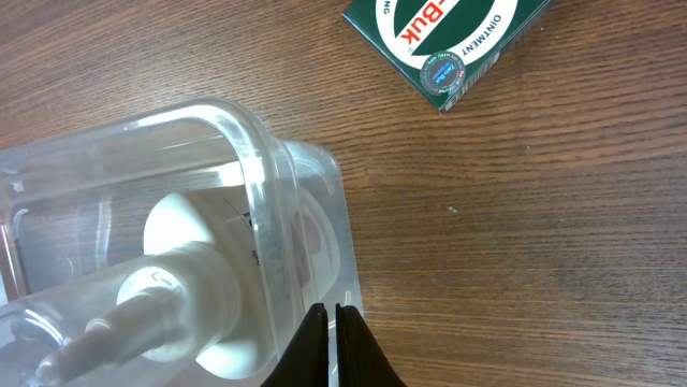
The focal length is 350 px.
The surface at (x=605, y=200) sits 15 cm from the camera.
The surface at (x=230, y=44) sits 20 cm from the camera.
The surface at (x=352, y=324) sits 8 cm from the camera.
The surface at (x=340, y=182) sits 19 cm from the camera.
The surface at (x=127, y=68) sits 23 cm from the camera.
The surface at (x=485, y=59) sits 14 cm from the camera.
